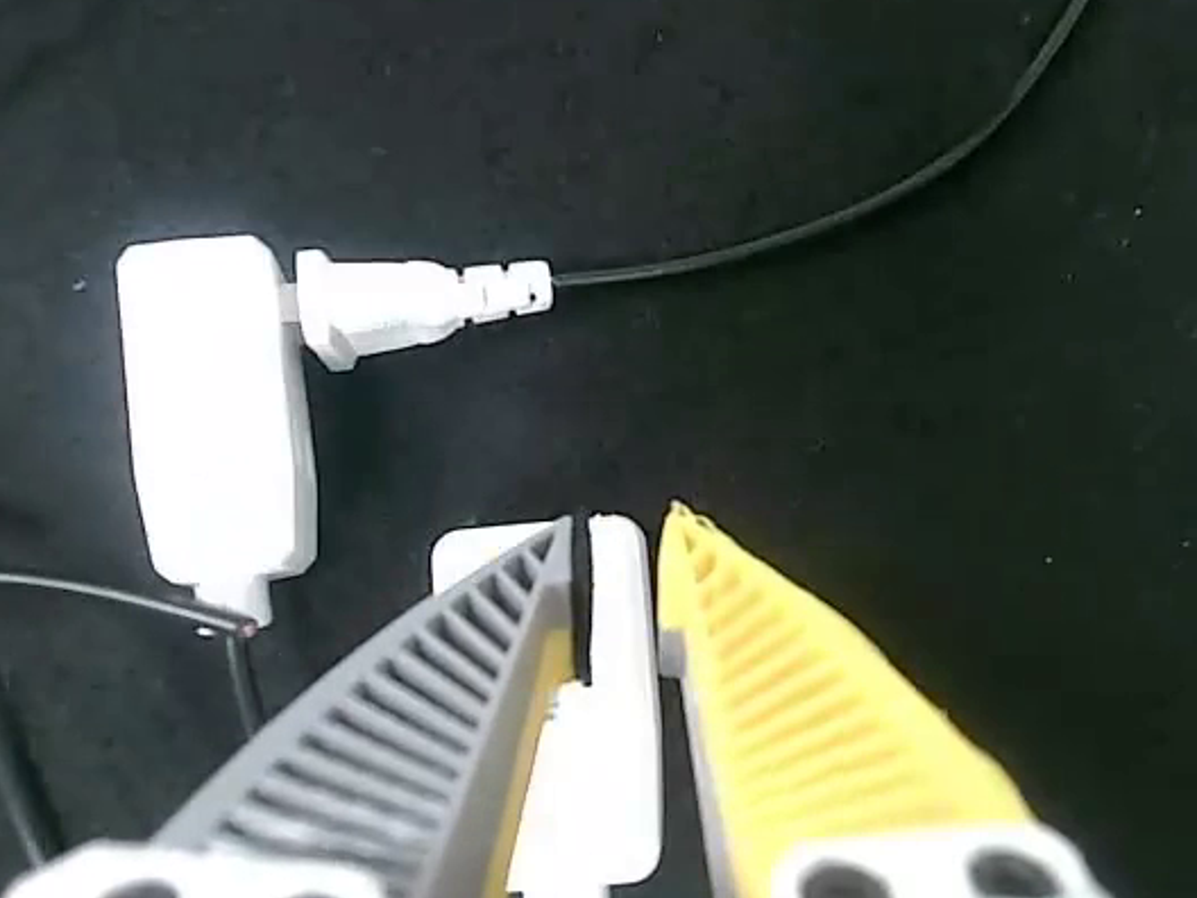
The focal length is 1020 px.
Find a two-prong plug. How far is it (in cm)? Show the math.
Pixel: (400, 293)
Edge pixels: (298, 310), (540, 310)
Span in the image = 540 − 298 = 242 px
Actual span ≈ 3.9 cm
Distance = focal length × actual span ÷ span in the image = 1020 × 3.9 ÷ 242 = 16.4 cm
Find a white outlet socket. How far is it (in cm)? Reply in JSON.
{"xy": [597, 765], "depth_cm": 14.5}
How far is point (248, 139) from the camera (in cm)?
19.1
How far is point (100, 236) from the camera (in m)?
0.188
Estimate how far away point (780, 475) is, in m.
0.169
